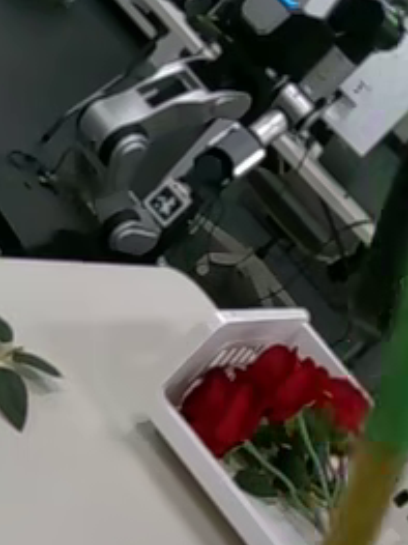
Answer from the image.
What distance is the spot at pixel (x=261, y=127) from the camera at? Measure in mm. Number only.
2188
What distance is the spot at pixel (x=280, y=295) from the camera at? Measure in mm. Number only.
3848
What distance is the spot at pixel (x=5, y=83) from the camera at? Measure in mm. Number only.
3680
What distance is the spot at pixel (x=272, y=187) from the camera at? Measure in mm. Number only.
3621
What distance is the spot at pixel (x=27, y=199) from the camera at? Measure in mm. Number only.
2416
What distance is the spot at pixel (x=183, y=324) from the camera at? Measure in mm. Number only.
983
